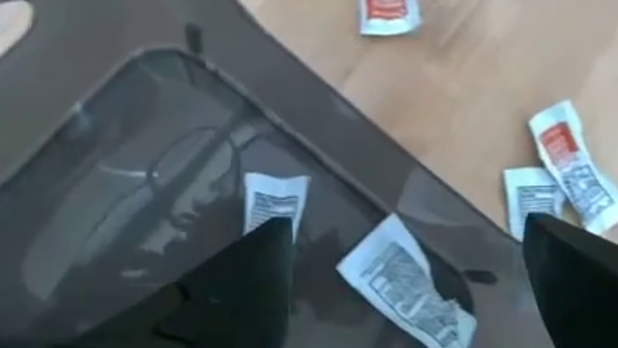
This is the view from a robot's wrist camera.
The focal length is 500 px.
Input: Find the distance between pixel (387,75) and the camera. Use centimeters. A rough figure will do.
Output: 21 cm
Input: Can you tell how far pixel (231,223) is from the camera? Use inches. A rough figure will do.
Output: 8 in
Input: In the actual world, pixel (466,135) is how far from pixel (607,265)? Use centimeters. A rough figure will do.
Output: 14 cm
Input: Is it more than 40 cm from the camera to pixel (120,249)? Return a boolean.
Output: false
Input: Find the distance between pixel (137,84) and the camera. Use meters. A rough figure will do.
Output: 0.19 m
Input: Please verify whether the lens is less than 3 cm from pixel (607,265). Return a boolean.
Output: false
